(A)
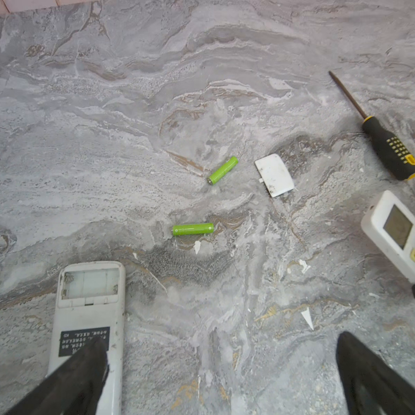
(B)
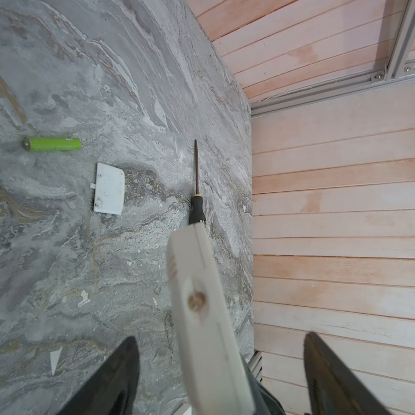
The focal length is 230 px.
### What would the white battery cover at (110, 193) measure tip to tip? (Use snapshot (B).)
4.9cm.

